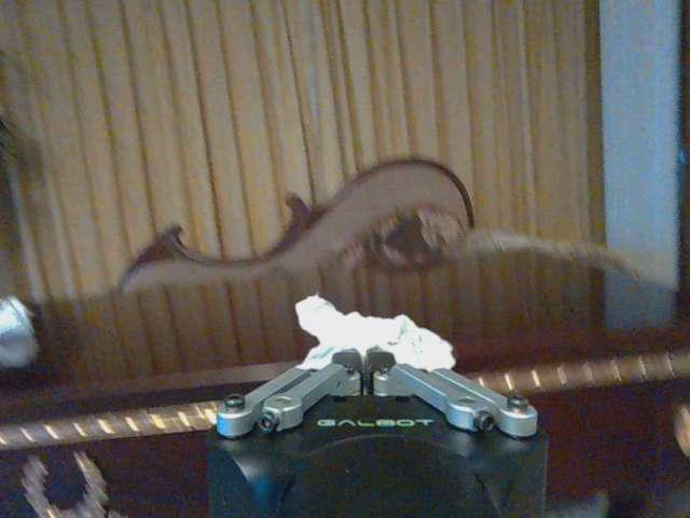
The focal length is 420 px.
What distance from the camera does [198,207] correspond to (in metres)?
2.417

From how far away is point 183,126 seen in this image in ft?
7.696

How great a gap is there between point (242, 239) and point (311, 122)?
77.0 cm

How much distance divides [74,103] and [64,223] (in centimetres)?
67.8

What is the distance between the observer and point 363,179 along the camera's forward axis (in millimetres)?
1906

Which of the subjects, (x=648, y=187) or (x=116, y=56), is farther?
(x=116, y=56)

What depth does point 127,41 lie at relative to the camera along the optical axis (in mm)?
2280

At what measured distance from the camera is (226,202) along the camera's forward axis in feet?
7.930

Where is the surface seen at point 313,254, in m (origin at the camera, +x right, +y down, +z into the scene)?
(-0.119, -0.034, 1.890)

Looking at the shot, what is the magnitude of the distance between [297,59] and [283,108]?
0.273 m

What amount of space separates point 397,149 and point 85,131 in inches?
69.05

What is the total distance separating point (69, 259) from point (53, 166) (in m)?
0.530

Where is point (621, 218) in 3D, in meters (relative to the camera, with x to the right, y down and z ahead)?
(1.323, -0.203, 1.964)

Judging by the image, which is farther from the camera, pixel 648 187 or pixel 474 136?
pixel 474 136

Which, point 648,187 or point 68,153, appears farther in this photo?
point 68,153

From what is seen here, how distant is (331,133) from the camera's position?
2.366 m

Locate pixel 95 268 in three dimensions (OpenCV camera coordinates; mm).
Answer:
(-1437, 37, 2464)

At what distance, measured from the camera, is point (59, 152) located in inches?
92.58

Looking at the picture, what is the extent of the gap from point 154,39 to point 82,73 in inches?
17.44

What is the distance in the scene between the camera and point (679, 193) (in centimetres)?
160.1

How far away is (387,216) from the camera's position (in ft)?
5.509
